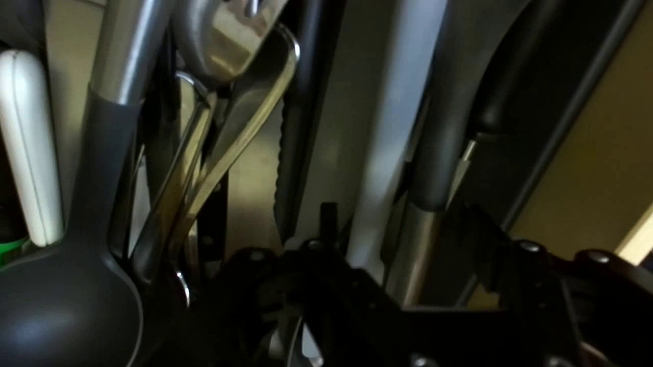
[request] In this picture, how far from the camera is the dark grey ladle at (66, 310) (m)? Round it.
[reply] Around 0.21 m.
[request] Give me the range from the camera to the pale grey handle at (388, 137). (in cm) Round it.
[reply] Around 17 cm.
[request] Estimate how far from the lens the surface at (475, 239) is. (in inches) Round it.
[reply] Around 6 in.
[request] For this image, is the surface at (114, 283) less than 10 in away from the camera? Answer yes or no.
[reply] Yes.
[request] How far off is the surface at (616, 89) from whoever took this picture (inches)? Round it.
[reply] Around 6 in.
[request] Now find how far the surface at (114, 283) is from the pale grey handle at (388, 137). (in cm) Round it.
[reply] Around 17 cm.
